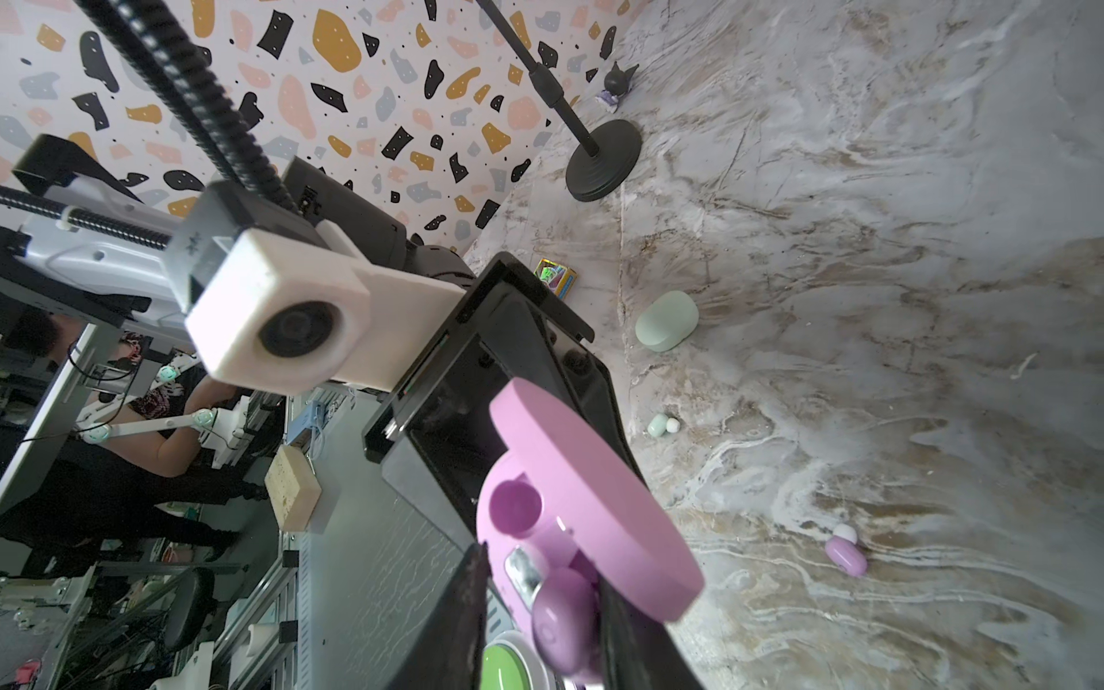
> Can you confirm whether the mint case at column 666, row 319 is wider than 0.08 meters?
no
> vertically in the picture, does the mint earbud go down or up to reach the mint case at column 666, row 319?
up
